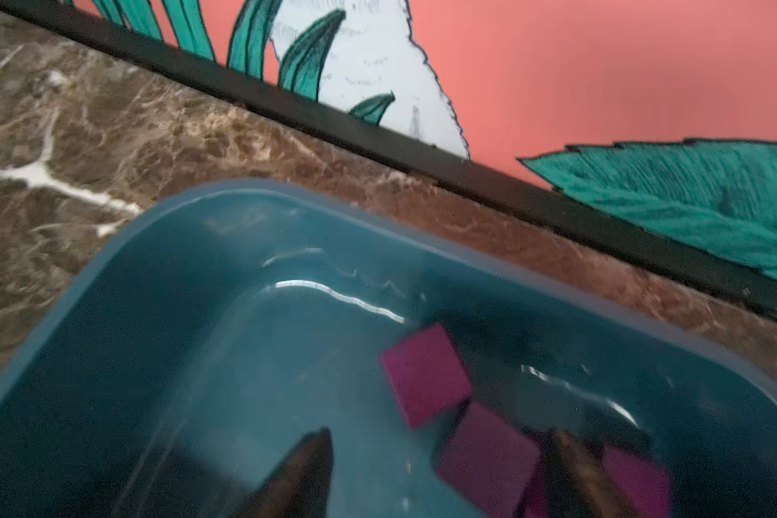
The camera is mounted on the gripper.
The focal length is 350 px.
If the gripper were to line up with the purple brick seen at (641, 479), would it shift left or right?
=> right
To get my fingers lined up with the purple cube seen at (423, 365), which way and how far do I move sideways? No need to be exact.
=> 5 mm left
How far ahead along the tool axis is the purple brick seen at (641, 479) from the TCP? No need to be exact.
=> 27 mm
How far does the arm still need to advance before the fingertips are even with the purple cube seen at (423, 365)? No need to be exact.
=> 43 mm
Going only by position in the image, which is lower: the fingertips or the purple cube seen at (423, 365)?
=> the fingertips
